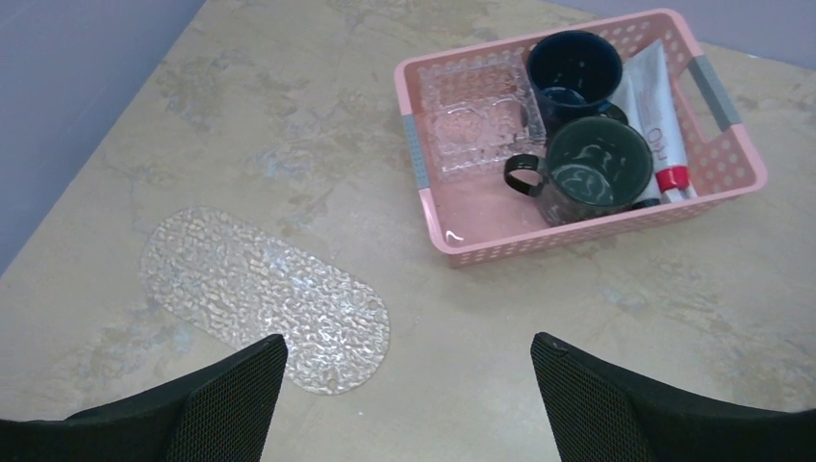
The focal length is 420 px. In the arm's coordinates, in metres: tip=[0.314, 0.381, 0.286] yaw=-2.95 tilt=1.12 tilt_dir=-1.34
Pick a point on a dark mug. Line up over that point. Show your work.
Dark mug: pixel (593, 168)
Where the gripper would land: (435, 379)
Gap right in the picture: about 0.169 m
Gap up in the picture: about 0.199 m
Picture right, in the arm's axes = (cos(yaw), sin(yaw)) = (cos(-2.95), sin(-2.95)) = (-0.982, -0.190)
Picture up, in the arm's axes = (-sin(yaw), cos(yaw)) = (0.190, -0.982)
Move = gap right * picture right + gap up * picture up = 0.169 * (-0.982, -0.190) + 0.199 * (0.190, -0.982) = (-0.128, -0.228) m
Goal = tip + move = (0.314, 0.381) + (-0.128, -0.228) = (0.186, 0.153) m
Distance to move = sqrt((-0.128)^2 + (-0.228)^2) = 0.261 m
Lined up before the move (within 0.02 m)? 0.261 >= 0.02, so no
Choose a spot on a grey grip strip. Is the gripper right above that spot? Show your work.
Grey grip strip: pixel (726, 115)
Where the gripper would land: (435, 379)
Gap right in the picture: about 0.274 m
Gap up in the picture: about 0.217 m
Picture right, in the arm's axes = (cos(yaw), sin(yaw)) = (cos(-2.95), sin(-2.95)) = (-0.982, -0.190)
Picture up, in the arm's axes = (-sin(yaw), cos(yaw)) = (0.190, -0.982)
Move = gap right * picture right + gap up * picture up = 0.274 * (-0.982, -0.190) + 0.217 * (0.190, -0.982) = (-0.228, -0.265) m
Goal = tip + move = (0.314, 0.381) + (-0.228, -0.265) = (0.086, 0.116) m
Distance to move = sqrt((-0.228)^2 + (-0.265)^2) = 0.350 m
Lined up (within 0.02 m)? 0.350 >= 0.02, so no
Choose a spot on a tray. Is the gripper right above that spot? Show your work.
Tray: pixel (485, 221)
Where the gripper would land: (435, 379)
Gap right in the picture: about 0.058 m
Gap up in the picture: about 0.157 m
Picture right, in the arm's axes = (cos(yaw), sin(yaw)) = (cos(-2.95), sin(-2.95)) = (-0.982, -0.190)
Picture up, in the arm's axes = (-sin(yaw), cos(yaw)) = (0.190, -0.982)
Move = gap right * picture right + gap up * picture up = 0.058 * (-0.982, -0.190) + 0.157 * (0.190, -0.982) = (-0.027, -0.165) m
Goal = tip + move = (0.314, 0.381) + (-0.027, -0.165) = (0.287, 0.216) m
Distance to move = sqrt((-0.027)^2 + (-0.165)^2) = 0.167 m
Lined up (within 0.02 m)? 0.167 >= 0.02, so no
